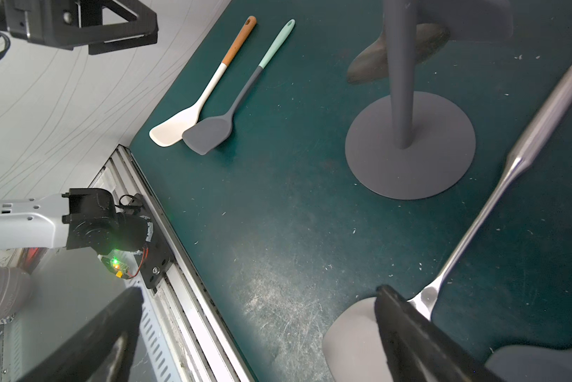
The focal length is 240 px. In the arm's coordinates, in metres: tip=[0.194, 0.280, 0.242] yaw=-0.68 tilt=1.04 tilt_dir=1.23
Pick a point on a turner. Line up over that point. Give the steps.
Turner: pixel (351, 341)
Where the gripper would land: (354, 302)
Error right in the picture ≈ -0.009 m
Error up in the picture ≈ -0.035 m
Picture right, in the arm's axes = (cos(yaw), sin(yaw)) = (cos(-0.68), sin(-0.68)) = (0.778, -0.629)
Picture up, in the arm's axes = (-sin(yaw), cos(yaw)) = (0.629, 0.778)
Move = error right × picture right + error up × picture up = -0.009 × (0.778, -0.629) + (-0.035) × (0.629, 0.778) = (-0.029, -0.022) m
Target = tip + move = (0.194, 0.280) + (-0.029, -0.022) = (0.165, 0.258) m
Length of the move = √((-0.029)² + (-0.022)²) = 0.036 m
Already lined up (within 0.02 m)? 0.036 ≥ 0.02, so no
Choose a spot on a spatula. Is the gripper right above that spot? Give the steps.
Spatula: pixel (210, 132)
Where the gripper would land: (354, 302)
Error right in the picture ≈ -0.217 m
Error up in the picture ≈ 0.273 m
Picture right, in the arm's axes = (cos(yaw), sin(yaw)) = (cos(-0.68), sin(-0.68)) = (0.778, -0.629)
Picture up, in the arm's axes = (-sin(yaw), cos(yaw)) = (0.629, 0.778)
Move = error right × picture right + error up × picture up = -0.217 × (0.778, -0.629) + 0.273 × (0.629, 0.778) = (0.003, 0.349) m
Target = tip + move = (0.194, 0.280) + (0.003, 0.349) = (0.197, 0.629) m
Length of the move = √(0.003² + 0.349²) = 0.349 m
Lined up (within 0.02 m)? 0.349 ≥ 0.02, so no
